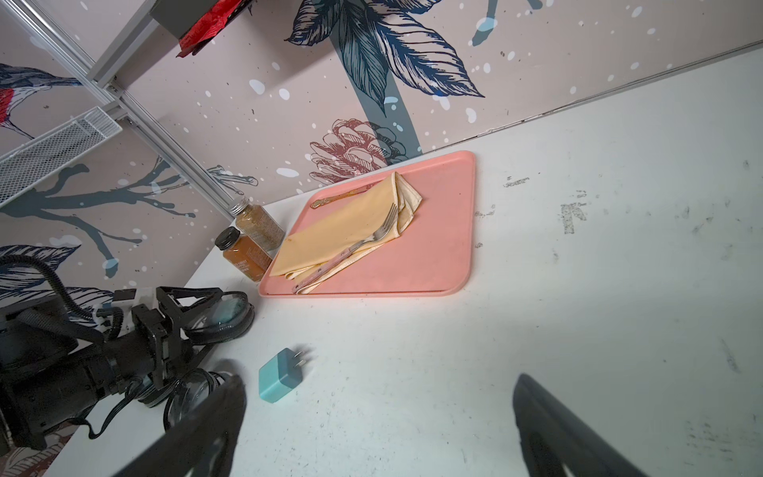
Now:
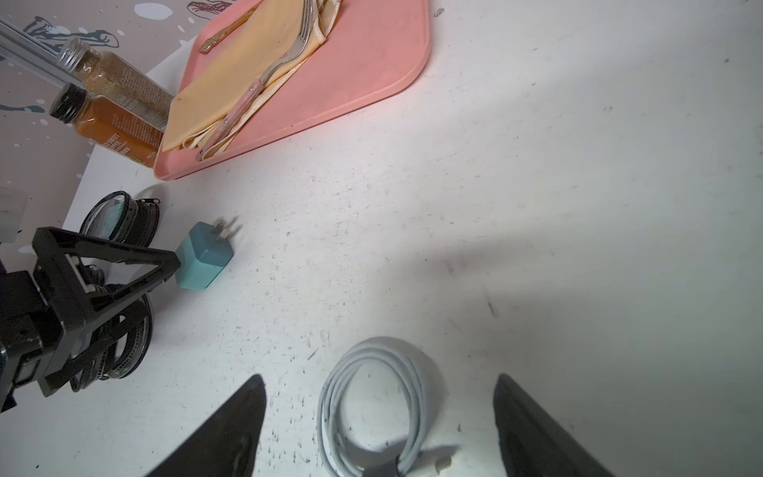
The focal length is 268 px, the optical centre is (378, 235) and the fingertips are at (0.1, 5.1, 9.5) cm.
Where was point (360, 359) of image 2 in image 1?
out of view
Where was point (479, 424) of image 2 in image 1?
out of view
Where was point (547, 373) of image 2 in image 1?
out of view
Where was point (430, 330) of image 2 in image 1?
out of view
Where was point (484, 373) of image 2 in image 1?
out of view
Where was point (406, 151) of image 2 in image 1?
[443, 343]
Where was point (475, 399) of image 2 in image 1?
out of view
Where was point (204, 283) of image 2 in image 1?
[274, 398]
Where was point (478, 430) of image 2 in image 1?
out of view
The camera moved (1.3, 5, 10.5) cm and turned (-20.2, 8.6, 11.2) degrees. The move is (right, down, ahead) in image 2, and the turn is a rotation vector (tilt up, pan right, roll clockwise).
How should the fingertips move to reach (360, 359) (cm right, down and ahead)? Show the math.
Same point in image 1: out of view, so can't triangulate
Depth by eye ≈ 16.8 cm
Right of the camera ≈ -1.2 cm
Down from the camera ≈ 7.2 cm
Offset = (right, down, depth) - fingertips = (-1.2, 7.2, 16.8) - (0.1, 5.1, 9.5) = (-1.3, 2.1, 7.3) cm
Between the fingers? no
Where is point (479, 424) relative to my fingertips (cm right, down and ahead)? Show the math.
Same point in image 1: out of view, so can't triangulate
Depth by eye ≈ 13.4 cm
Right of the camera ≈ 5.1 cm
Down from the camera ≈ 8.8 cm
Offset = (right, down, depth) - fingertips = (5.1, 8.8, 13.4) - (0.1, 5.1, 9.5) = (5.0, 3.7, 3.9) cm
Between the fingers? no
